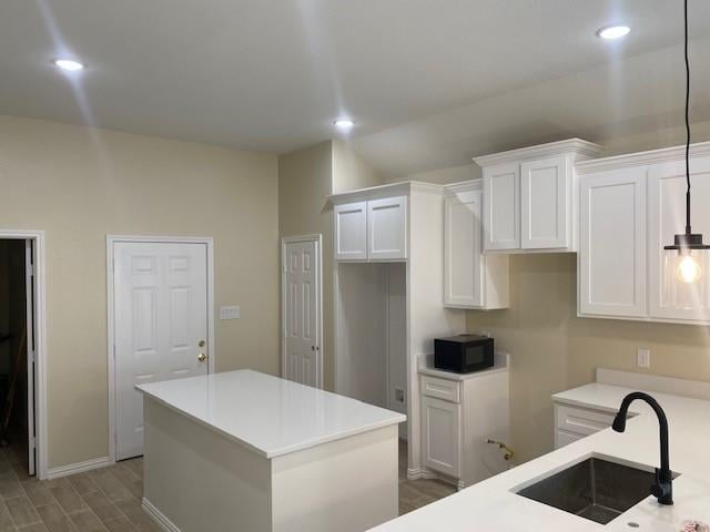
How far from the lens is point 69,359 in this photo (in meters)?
4.39

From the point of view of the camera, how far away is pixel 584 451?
227 cm

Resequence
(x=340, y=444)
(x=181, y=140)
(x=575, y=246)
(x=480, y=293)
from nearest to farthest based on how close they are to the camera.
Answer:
(x=340, y=444), (x=575, y=246), (x=480, y=293), (x=181, y=140)

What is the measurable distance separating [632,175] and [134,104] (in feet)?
11.0

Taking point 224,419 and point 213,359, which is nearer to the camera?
point 224,419

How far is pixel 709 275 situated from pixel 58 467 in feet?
15.6

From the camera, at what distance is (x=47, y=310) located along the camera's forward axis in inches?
169

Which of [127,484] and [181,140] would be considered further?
[181,140]

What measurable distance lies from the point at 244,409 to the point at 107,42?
209 cm

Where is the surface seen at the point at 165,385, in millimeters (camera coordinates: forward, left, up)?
(3584, 1248, -787)

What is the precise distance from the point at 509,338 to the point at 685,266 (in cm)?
240

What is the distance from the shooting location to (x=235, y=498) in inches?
104

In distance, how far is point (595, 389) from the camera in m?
3.50

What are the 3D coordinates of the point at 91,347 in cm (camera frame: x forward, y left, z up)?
(449, 218, -67)

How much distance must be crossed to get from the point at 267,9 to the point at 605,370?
3.05m

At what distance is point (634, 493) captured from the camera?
2.13m

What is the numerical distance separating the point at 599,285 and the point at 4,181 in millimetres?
4309

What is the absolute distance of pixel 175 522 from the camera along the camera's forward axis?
10.7ft

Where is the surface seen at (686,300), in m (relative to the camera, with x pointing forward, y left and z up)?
(2.98, -1.82, -0.19)

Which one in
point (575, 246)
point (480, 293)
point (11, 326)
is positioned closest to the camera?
point (575, 246)

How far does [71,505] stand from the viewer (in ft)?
12.5

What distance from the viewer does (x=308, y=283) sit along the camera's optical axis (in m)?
5.22

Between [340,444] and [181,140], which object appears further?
[181,140]
